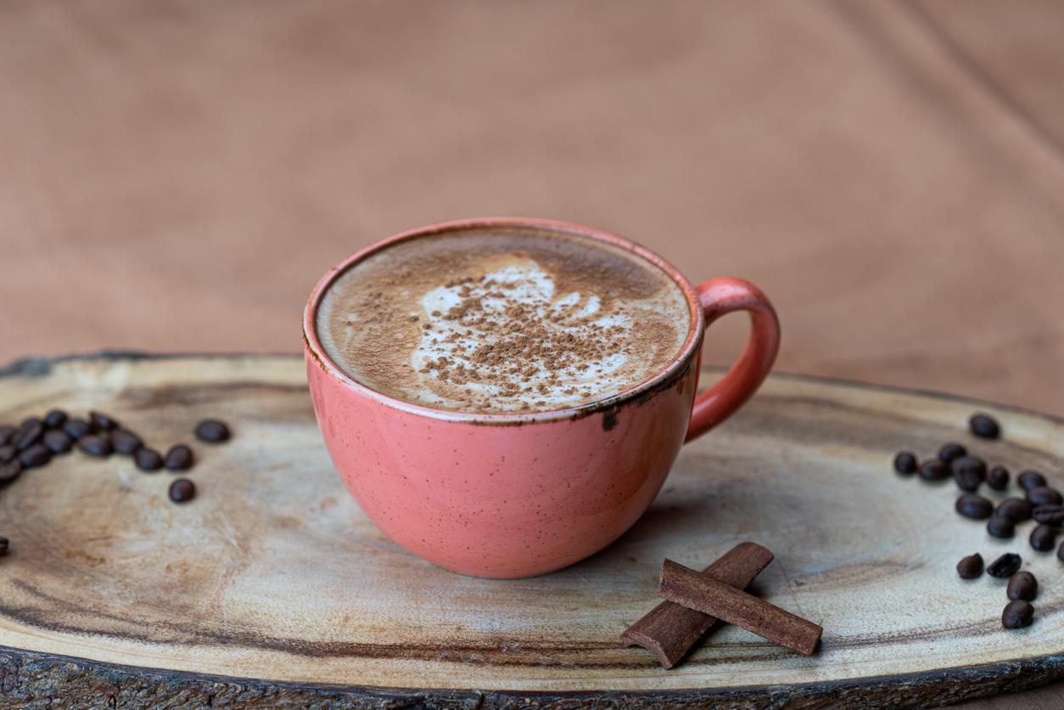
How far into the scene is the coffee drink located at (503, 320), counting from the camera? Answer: around 45.9 centimeters
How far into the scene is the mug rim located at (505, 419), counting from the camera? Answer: around 41.2 centimeters
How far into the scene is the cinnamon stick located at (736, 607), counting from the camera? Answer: around 44.5 centimeters
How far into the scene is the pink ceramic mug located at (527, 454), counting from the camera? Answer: around 41.9 centimeters
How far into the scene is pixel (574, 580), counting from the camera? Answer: around 46.6 centimeters
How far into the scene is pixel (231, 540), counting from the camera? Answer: around 48.0 centimeters
